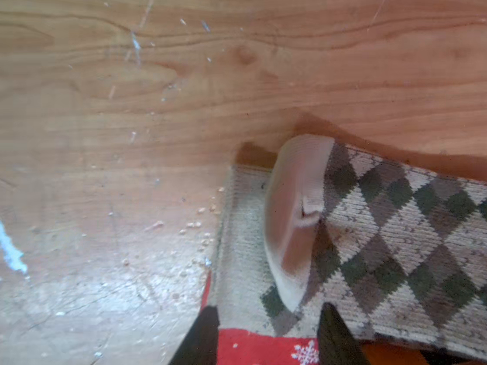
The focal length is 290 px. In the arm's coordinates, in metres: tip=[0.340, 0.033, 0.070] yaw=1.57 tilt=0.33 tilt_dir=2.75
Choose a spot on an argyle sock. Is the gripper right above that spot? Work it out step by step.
Argyle sock: pixel (407, 244)
Where the gripper would land: (260, 258)
Gap right in the image ≈ 0.070 m
Gap up in the image ≈ 0.003 m
Image right, in the arm's axes = (cos(yaw), sin(yaw)) = (cos(1.57), sin(1.57)) = (0.001, 1.000)
Image up, in the arm's axes = (-sin(yaw), cos(yaw)) = (-1.000, 0.001)
Move = gap right × image right + gap up × image up = 0.070 × (0.001, 1.000) + 0.003 × (-1.000, 0.001) = (-0.003, 0.070) m
Target = tip + move = (0.340, 0.033) + (-0.003, 0.070) = (0.337, 0.103) m
Distance to move = √((-0.003)² + 0.070²) = 0.070 m
Lined up (within 0.02 m)? 0.070 ≥ 0.02, so no
